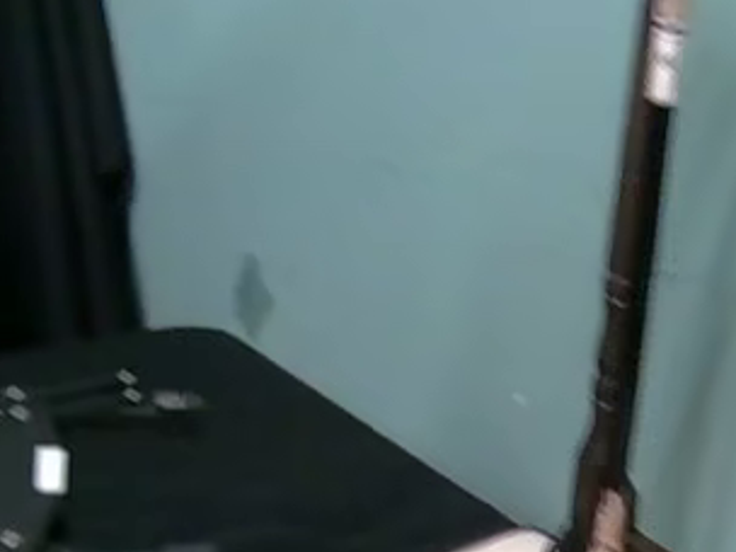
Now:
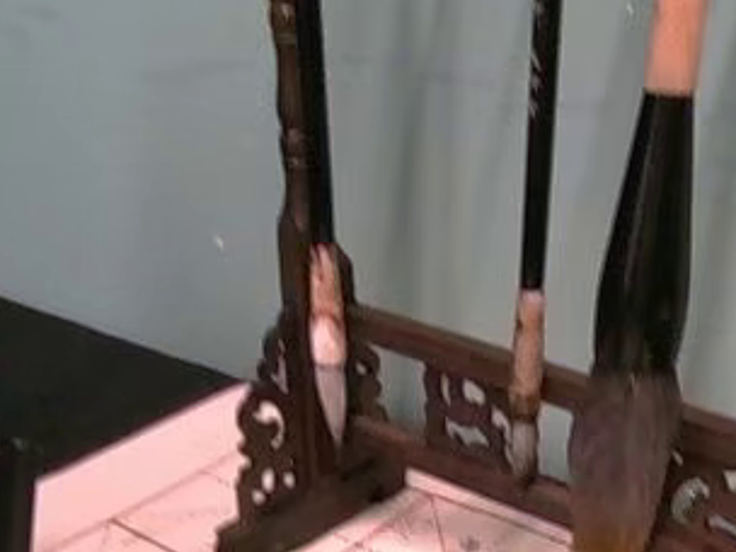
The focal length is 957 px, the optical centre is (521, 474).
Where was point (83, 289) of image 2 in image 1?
[393, 407]
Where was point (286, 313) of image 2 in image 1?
[570, 529]
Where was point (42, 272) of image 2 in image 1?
[361, 384]
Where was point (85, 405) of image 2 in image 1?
[378, 529]
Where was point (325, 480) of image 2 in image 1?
out of view
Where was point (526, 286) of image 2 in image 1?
out of view
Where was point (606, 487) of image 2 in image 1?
out of view
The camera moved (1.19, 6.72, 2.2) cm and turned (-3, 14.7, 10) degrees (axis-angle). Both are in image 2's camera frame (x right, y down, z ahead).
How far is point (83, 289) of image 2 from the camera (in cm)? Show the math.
Match in image 1: (393, 407)
Lens distortion: small
With the camera's turn undone = (393, 407) rotated by (3, -14.7, -10) degrees = (113, 397)
Parallax in y = 397 - 289 = 108 px
Pixels from centre = 397 - 474 = -77 px
Depth = (focal length · move down - pixels from centre · move ahead) / parallax = (957 · 6.72 - (-77) · 2.2) / 108 = (6431.04 - (-169.4)) / 108 = 6600.44 / 108 = 61.1 cm
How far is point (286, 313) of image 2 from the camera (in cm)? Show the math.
Match in image 1: (570, 529)
Lens distortion: small
With the camera's turn undone = (570, 529) rotated by (3, -14.7, -10) degrees = (328, 492)
Parallax in y = 492 - 313 = 179 px
Pixels from centre = 492 - 474 = 18 px
Depth = (focal length · move down - pixels from centre · move ahead) / parallax = (957 · 6.72 - 18 · 2.2) / 179 = (6431.04 - 39.6) / 179 = 6391.44 / 179 = 35.7 cm
